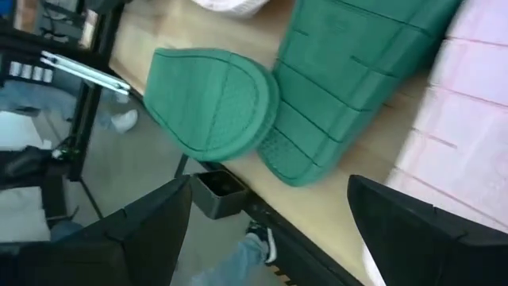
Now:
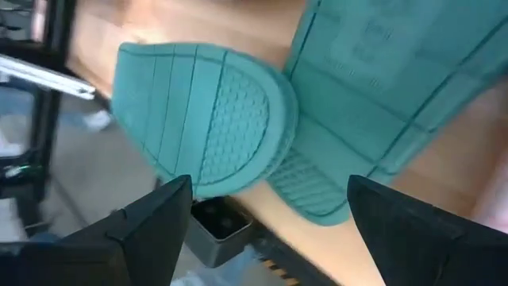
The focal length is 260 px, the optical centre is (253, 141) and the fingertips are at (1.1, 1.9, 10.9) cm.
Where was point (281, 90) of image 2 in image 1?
[267, 81]
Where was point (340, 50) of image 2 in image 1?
[307, 55]
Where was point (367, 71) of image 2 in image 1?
[322, 70]
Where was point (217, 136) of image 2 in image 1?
[222, 114]
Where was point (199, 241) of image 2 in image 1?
[204, 198]
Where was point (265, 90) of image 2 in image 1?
[256, 81]
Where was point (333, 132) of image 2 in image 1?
[301, 112]
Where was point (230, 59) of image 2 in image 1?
[233, 59]
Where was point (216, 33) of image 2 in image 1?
[227, 41]
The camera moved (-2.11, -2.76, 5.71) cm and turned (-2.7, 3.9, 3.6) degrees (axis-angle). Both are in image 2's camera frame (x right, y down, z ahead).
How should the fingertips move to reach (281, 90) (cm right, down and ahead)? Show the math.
Match in image 1: (267, 81)
Lens distortion: small
Corrected for the turn = (267, 81) rotated by (2.7, -3.9, -3.6) degrees = (245, 68)
Disparity in x = 245 − 281 = -36 px
Pixels from centre = 245 − 253 = -8 px
Depth = (focal length × move right − pixels from centre × move ahead) ÷ disparity = (260 × (-2.11) − (-8) × 5.71) ÷ (-36) = (-548.6 − (-45.68)) ÷ (-36) = -502.92 ÷ (-36) = 14.0 cm
Right of the camera = (x − centre x) × depth ÷ focal length = (281 − 253) × 14.0 ÷ 260 = 1.5 cm
Down from the camera = (y − centre y) × depth ÷ focal length = (90 − 141) × 14.0 ÷ 260 = -2.7 cm
Offset = (right, down, depth) − fingertips = (1.5, -2.7, 14.0) − (1.1, 1.9, 10.9) = (0.4, -4.6, 3.1) cm
Between the fingers? no
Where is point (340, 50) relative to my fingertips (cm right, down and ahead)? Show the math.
Match in image 1: (307, 55)
Lens distortion: small
Corrected for the turn = (307, 55) rotated by (2.7, -3.9, -3.6) degrees = (284, 40)
Disparity in x = 284 − 340 = -56 px
Pixels from centre = 284 − 253 = 31 px
Depth = (focal length × move right − pixels from centre × move ahead) ÷ disparity = (260 × (-2.11) − 31 × 5.71) ÷ (-56) = (-548.6 − 177.01) ÷ (-56) = -725.61 ÷ (-56) = 13.0 cm
Right of the camera = (x − centre x) × depth ÷ focal length = (340 − 253) × 13.0 ÷ 260 = 4.3 cm
Down from the camera = (y − centre y) × depth ÷ focal length = (50 − 141) × 13.0 ÷ 260 = -4.5 cm
Offset = (right, down, depth) − fingertips = (4.3, -4.5, 13.0) − (1.1, 1.9, 10.9) = (3.2, -6.4, 2.1) cm
Between the fingers? no
